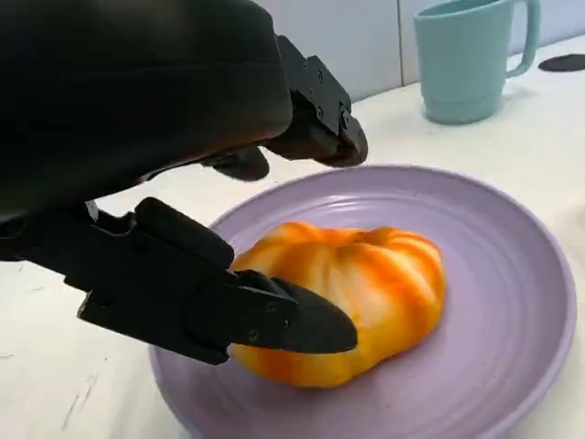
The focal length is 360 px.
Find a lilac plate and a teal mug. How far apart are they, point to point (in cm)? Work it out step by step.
Lilac plate: at (512, 311), depth: about 15.5 cm
Teal mug: at (471, 56), depth: about 28.6 cm
Offset in the image plane: about 17.8 cm
Depth offset = 28.6 - 15.5 = 13.1 cm
Total distance = sqrt(offset in the image plane^2 + depth offset^2) = sqrt(17.8^2 + 13.1^2) = 22.1 cm
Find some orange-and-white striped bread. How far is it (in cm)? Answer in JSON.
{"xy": [352, 292], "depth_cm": 14.2}
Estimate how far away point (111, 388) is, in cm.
18.0
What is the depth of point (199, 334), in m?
0.095
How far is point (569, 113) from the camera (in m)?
0.297
